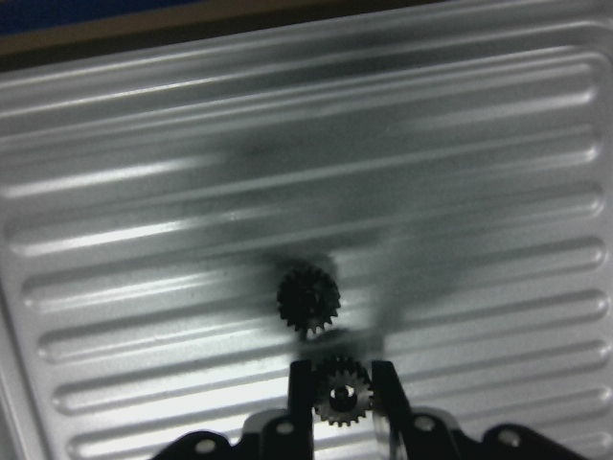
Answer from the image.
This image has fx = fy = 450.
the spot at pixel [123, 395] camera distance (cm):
16
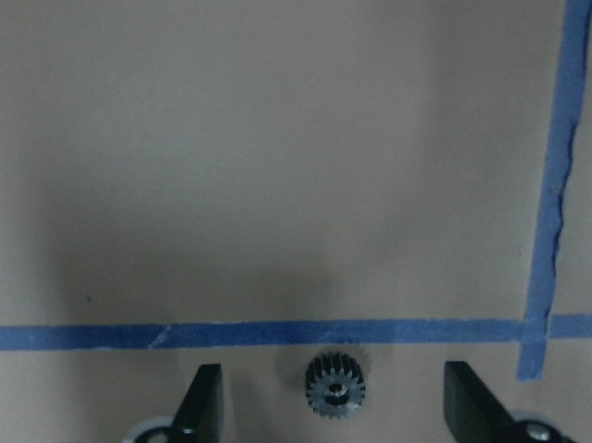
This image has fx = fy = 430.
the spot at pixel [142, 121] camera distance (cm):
14
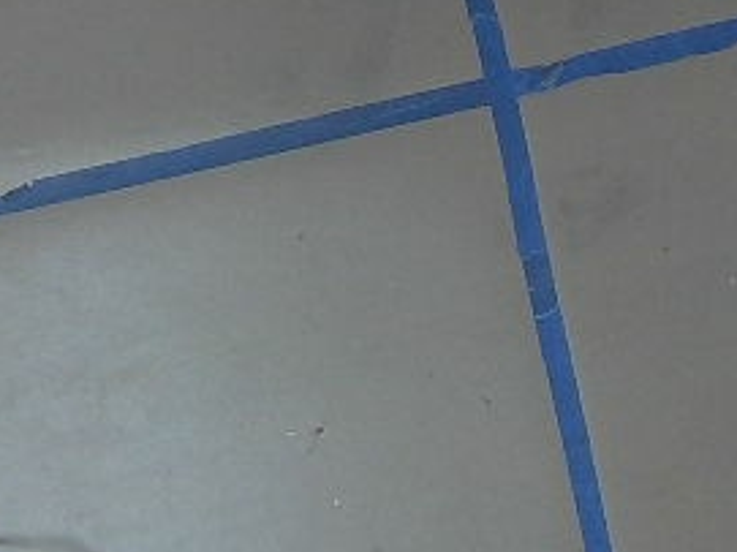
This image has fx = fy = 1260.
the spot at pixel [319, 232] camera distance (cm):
47
